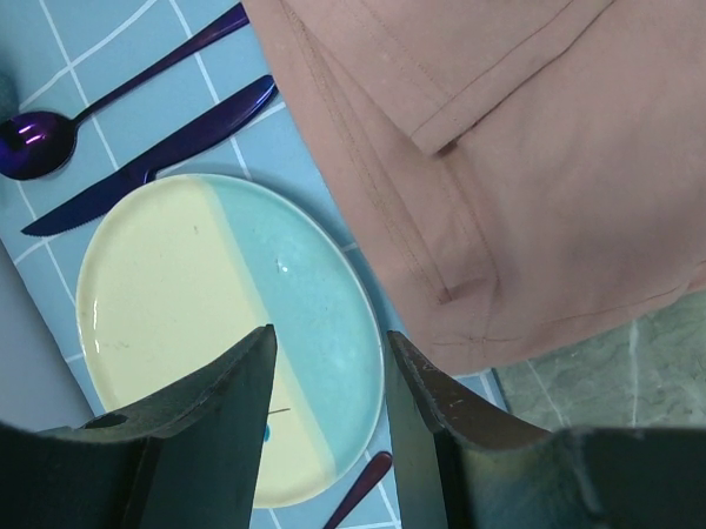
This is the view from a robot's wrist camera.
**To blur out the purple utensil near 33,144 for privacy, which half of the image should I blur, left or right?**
left

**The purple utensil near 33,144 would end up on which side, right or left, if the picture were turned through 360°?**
left

